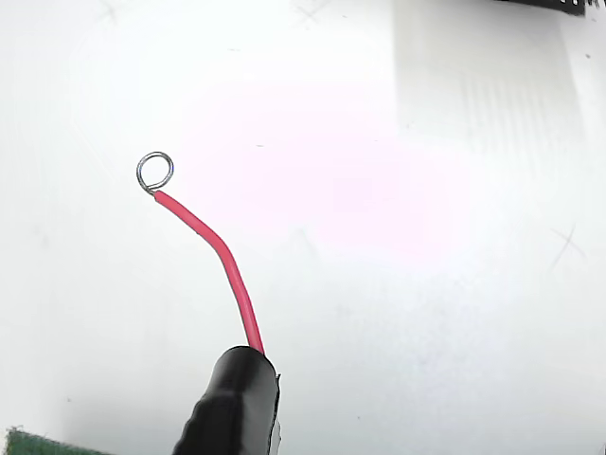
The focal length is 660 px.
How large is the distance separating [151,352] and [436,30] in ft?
0.666

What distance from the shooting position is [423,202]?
266mm

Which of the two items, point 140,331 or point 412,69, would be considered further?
point 412,69

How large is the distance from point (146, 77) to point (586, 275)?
21.6cm

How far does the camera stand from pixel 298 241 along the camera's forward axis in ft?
0.839

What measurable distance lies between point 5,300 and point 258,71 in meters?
0.153

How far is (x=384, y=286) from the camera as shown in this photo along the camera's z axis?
0.249 m

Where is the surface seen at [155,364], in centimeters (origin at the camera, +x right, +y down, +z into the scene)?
(-6.1, 5.0, 23.1)

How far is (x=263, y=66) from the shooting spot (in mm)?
292

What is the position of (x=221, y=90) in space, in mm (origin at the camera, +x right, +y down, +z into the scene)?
(-44, -63, 285)

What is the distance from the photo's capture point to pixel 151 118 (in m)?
0.277

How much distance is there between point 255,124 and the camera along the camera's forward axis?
0.911 ft

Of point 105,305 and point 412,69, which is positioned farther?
point 412,69

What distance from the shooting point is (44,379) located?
0.739ft

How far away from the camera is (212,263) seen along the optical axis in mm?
250

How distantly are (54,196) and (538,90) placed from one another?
230 mm

